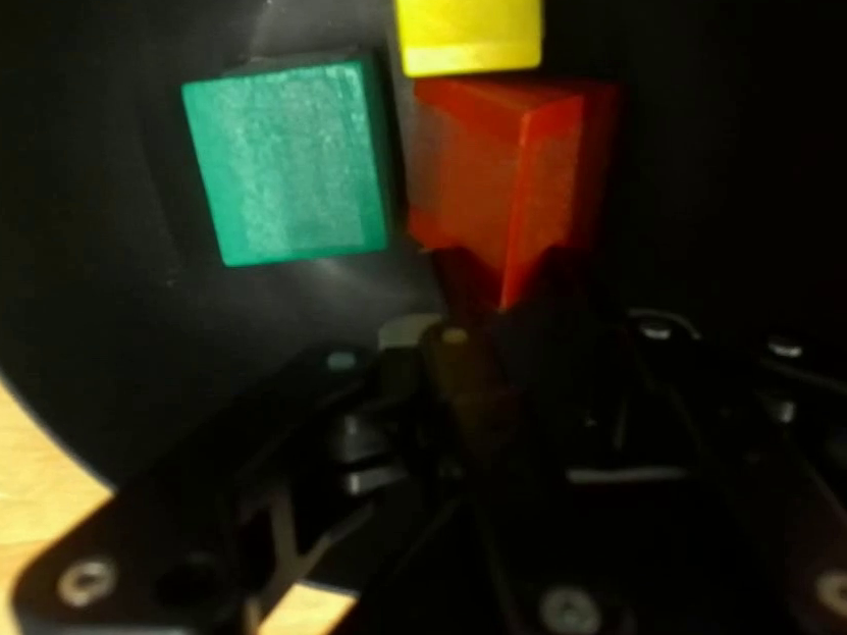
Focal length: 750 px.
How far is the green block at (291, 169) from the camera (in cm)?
16.7
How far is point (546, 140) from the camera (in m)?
0.148
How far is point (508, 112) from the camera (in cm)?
14.5
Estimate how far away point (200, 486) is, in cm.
9.0
